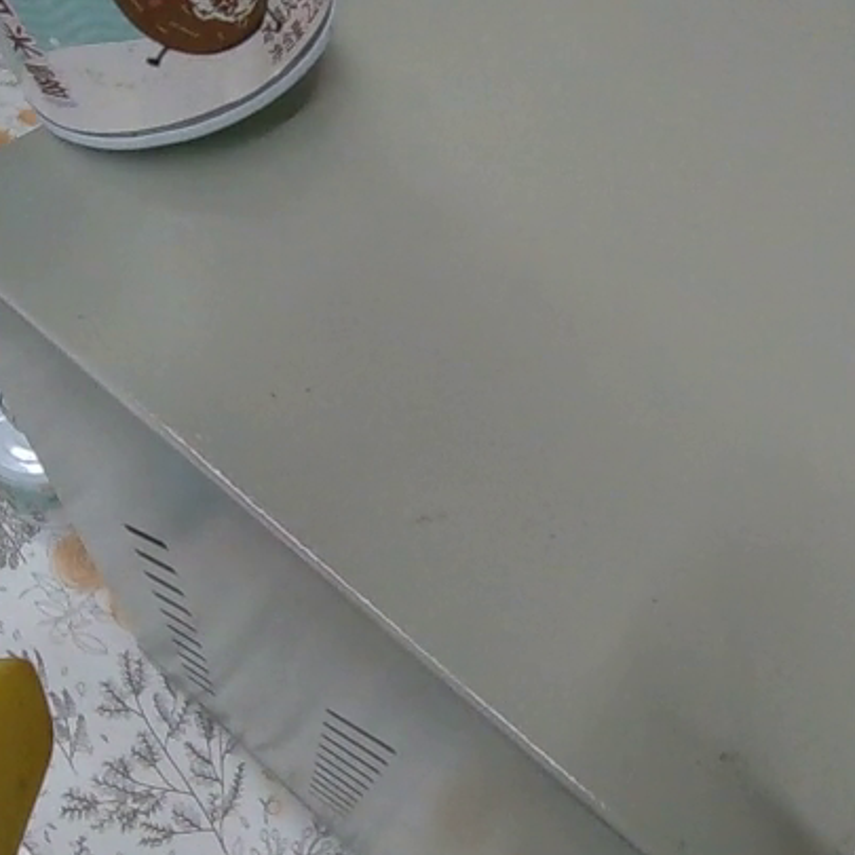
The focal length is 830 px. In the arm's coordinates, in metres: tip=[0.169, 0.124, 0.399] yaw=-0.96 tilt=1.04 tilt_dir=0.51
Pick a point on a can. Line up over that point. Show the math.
Can: at (153, 5)
Going straight down, the gripper lands at: (413, 755)
Gap right in the picture ≈ -0.056 m
Gap up in the picture ≈ 0.119 m
Picture right, in the arm's axes = (cos(yaw), sin(yaw)) = (cos(-0.96), sin(-0.96)) = (0.574, -0.819)
Picture up, in the arm's axes = (-sin(yaw), cos(yaw)) = (0.819, 0.574)
Move = gap right × picture right + gap up × picture up = -0.056 × (0.574, -0.819) + 0.119 × (0.819, 0.574) = (0.065, 0.114) m
New position = tip + move = (0.169, 0.124) + (0.065, 0.114) = (0.234, 0.238) m
Length of the move = √(0.065² + 0.114²) = 0.131 m
Lined up before the move (within 0.02 m)? 0.131 ≥ 0.02, so no
